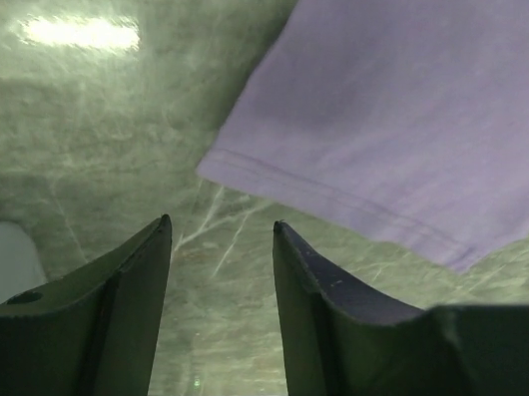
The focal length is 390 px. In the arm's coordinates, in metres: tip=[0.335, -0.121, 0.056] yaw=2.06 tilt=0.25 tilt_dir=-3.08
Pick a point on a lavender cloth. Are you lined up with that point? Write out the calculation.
Lavender cloth: pixel (396, 115)
Spot straight below the gripper: (215, 158)
Gap right in the image: about 0.084 m
Gap up in the image: about 0.021 m
Image right, in the arm's axes = (cos(yaw), sin(yaw)) = (cos(2.06), sin(2.06)) = (-0.470, 0.883)
Image up, in the arm's axes = (-sin(yaw), cos(yaw)) = (-0.883, -0.470)
Move = gap right * image right + gap up * image up = 0.084 * (-0.470, 0.883) + 0.021 * (-0.883, -0.470) = (-0.058, 0.064) m
Goal = tip + move = (0.335, -0.121) + (-0.058, 0.064) = (0.277, -0.057) m
Length of the move = sqrt((-0.058)^2 + 0.064^2) = 0.086 m
Lined up (within 0.02 m)? 0.086 >= 0.02, so no
